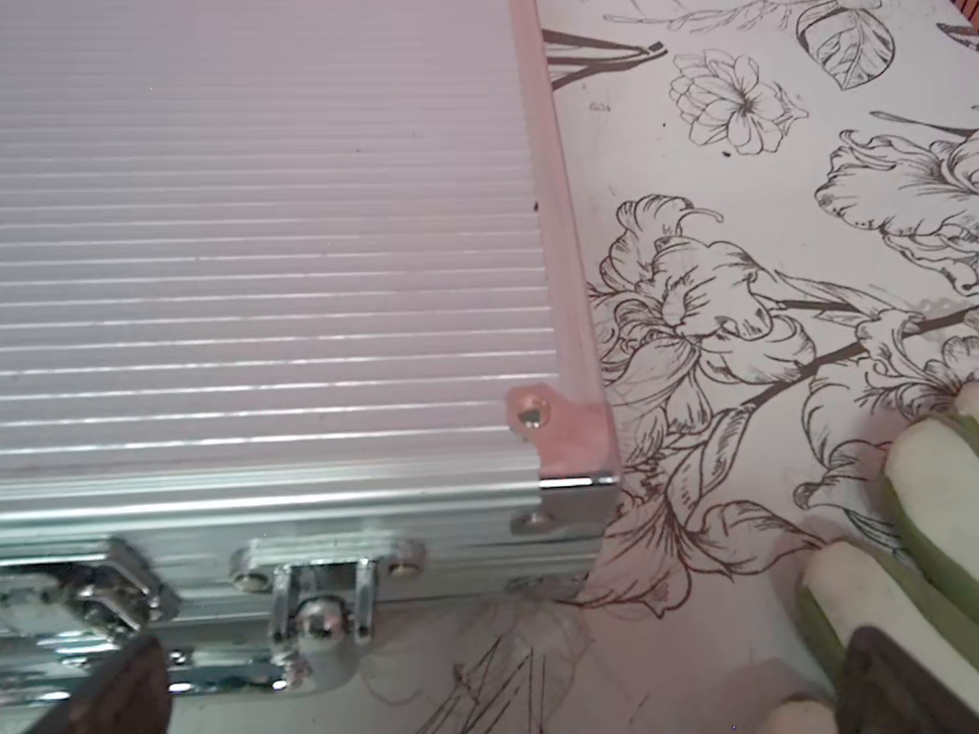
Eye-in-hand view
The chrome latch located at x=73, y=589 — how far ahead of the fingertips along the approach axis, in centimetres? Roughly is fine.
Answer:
2 centimetres
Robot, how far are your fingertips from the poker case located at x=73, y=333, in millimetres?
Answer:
103 millimetres
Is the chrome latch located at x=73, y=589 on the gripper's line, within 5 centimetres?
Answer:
no
